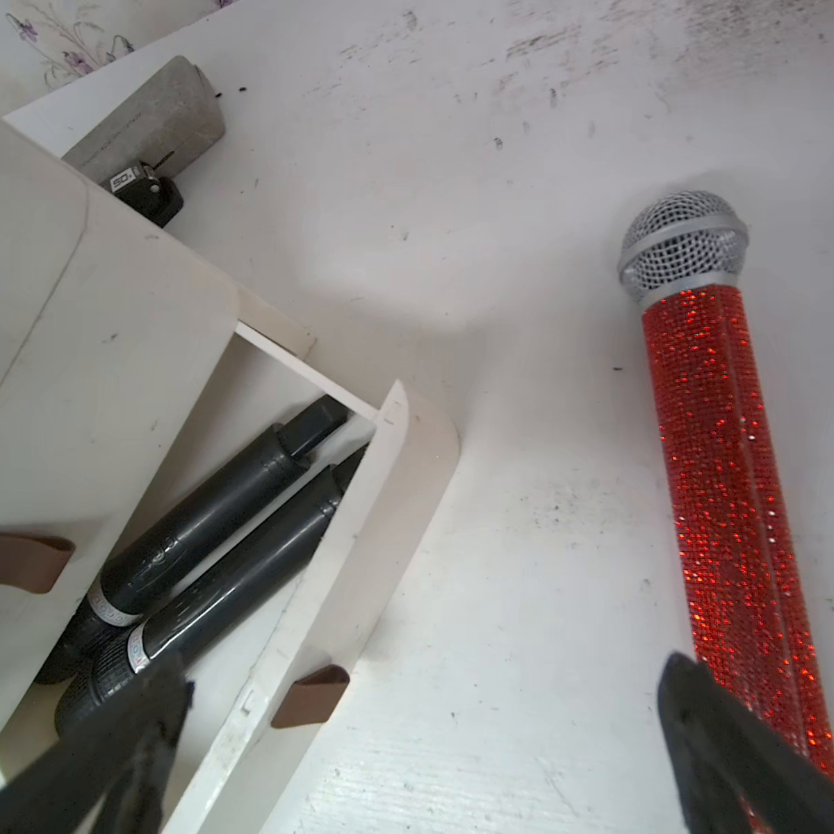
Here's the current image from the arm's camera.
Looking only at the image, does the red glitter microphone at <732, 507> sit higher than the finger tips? Yes
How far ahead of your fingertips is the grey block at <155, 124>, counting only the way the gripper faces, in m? Approx. 0.357 m
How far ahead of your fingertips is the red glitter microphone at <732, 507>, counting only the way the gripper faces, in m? Approx. 0.083 m
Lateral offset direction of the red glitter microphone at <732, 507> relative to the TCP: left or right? Right
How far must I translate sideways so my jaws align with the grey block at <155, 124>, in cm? Left 20.7 cm
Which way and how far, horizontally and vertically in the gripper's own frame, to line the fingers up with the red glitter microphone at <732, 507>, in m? Right 0.119 m; down 0.021 m
